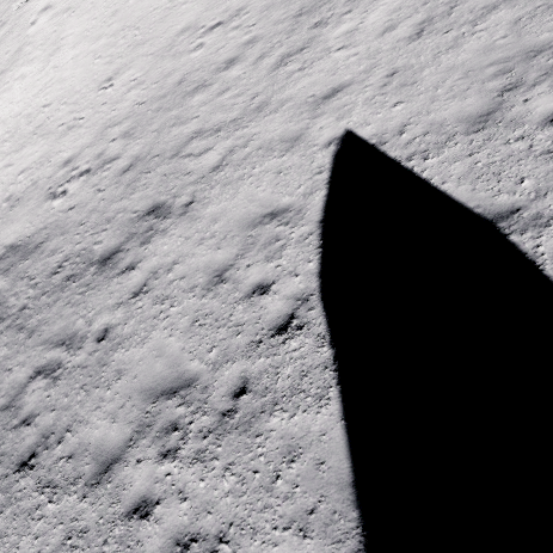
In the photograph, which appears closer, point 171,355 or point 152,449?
point 152,449

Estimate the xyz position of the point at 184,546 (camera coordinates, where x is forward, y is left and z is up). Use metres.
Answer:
(4.96, 1.27, -3.72)

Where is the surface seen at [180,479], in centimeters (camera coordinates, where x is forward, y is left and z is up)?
(561, 147, -313)

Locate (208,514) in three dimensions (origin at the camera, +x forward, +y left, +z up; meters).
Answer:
(5.11, 0.96, -3.34)

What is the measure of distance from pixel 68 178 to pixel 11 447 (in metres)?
10.2

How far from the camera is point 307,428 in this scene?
5313 mm

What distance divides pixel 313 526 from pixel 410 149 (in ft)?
22.4

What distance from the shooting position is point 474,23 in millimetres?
9233

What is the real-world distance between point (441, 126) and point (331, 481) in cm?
684

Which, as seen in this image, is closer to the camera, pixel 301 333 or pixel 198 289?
pixel 301 333

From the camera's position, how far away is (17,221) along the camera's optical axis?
14576 mm

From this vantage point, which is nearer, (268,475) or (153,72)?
(268,475)

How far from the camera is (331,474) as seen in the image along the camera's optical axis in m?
4.80

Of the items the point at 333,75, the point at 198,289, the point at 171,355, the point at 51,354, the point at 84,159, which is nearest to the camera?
the point at 171,355

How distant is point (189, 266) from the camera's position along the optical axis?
8663 millimetres

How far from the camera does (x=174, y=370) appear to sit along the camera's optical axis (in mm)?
6996

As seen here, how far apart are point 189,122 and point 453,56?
7.81 metres

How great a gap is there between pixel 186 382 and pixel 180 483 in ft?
5.51

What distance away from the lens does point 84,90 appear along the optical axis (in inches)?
696

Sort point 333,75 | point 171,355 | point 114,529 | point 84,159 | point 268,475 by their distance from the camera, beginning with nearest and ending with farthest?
point 268,475 < point 114,529 < point 171,355 < point 333,75 < point 84,159

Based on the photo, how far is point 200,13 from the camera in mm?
16392

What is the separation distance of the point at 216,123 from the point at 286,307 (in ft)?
24.9

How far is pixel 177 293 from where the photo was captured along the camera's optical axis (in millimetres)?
8304
